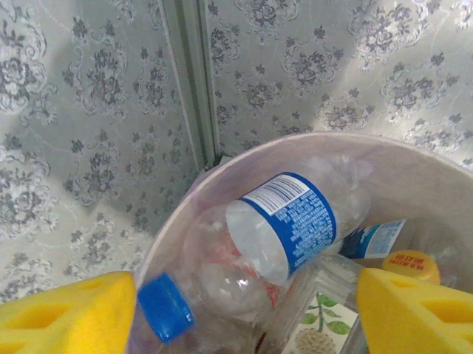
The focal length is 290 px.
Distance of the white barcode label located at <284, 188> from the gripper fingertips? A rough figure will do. Approx. 9 cm
